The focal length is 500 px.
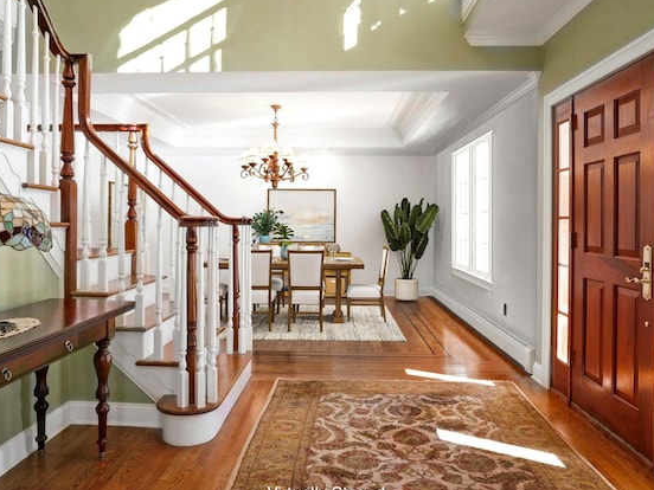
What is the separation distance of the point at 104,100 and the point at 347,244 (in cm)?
439

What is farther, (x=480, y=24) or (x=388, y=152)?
(x=388, y=152)

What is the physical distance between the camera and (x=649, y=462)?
7.97ft

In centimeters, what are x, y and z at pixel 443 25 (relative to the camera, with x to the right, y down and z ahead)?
(88, -166, 374)

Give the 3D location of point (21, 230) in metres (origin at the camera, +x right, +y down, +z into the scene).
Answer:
(-1.06, -0.05, 1.72)

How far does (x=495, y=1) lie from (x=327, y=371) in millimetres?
2940

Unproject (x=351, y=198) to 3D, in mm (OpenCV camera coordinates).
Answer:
(412, -793, 8394)

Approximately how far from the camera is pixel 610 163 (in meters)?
2.78

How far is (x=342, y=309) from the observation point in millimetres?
6960

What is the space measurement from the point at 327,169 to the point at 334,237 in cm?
115

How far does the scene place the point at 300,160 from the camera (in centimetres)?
626

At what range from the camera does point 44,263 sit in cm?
269

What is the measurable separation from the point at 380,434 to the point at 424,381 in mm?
1069

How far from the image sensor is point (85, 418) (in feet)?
9.59

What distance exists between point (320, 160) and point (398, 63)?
4654 mm

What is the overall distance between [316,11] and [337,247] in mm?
4074

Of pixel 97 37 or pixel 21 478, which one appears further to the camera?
pixel 97 37

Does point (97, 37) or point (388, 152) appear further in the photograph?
point (388, 152)

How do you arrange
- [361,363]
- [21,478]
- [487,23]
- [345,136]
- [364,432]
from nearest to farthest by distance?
1. [21,478]
2. [364,432]
3. [487,23]
4. [361,363]
5. [345,136]

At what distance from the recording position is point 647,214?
2.44 meters

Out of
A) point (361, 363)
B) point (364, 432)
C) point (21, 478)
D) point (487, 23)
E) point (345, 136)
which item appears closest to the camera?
point (21, 478)

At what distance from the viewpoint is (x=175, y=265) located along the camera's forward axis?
285 cm

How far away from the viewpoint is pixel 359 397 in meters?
3.43
